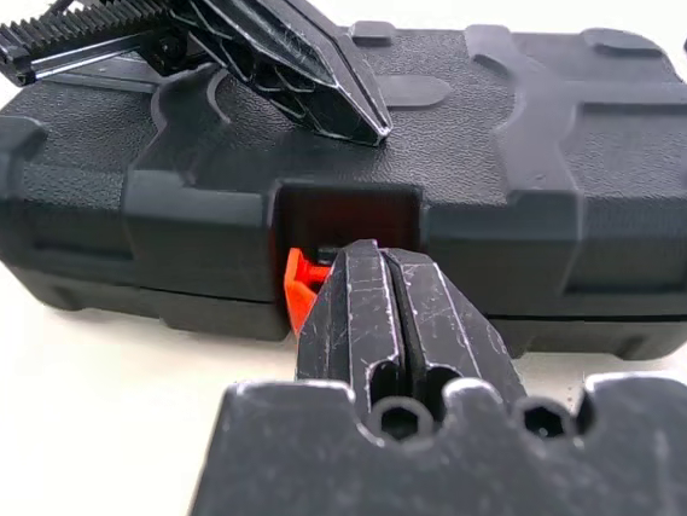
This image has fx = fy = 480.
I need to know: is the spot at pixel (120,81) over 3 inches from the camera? yes
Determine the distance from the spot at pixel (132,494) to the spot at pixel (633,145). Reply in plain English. The segment joining the spot at pixel (132,494) and the spot at pixel (633,145) has a length of 6.7 inches.
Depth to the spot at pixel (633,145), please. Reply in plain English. In this image, the depth of the spot at pixel (633,145) is roughly 5.3 inches.
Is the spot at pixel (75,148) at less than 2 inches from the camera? no
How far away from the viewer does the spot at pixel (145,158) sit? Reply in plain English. The z-distance from the camera to the spot at pixel (145,158) is 5.0 inches.
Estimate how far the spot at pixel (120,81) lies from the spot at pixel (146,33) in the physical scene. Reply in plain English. Going straight from the spot at pixel (146,33) to the spot at pixel (120,81) covers 1.0 inches.
